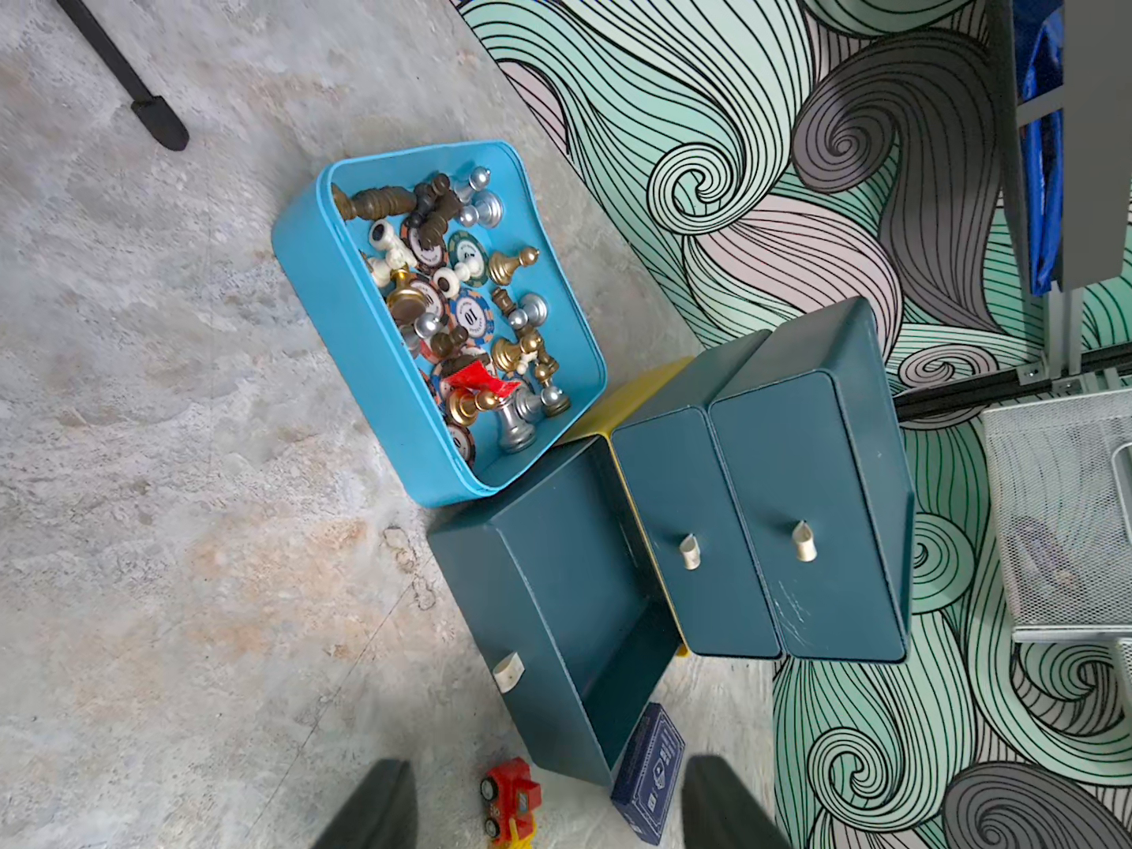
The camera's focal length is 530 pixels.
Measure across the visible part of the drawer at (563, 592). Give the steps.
Physical size ≈ 19.3 cm
Edge pixels: (513, 484), (630, 734)
Size in the image = sqrt((630 - 513)^2 + (734 - 484)^2) = 276 px
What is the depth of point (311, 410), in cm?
29.9
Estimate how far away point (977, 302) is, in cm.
67.6
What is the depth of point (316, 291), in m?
0.292
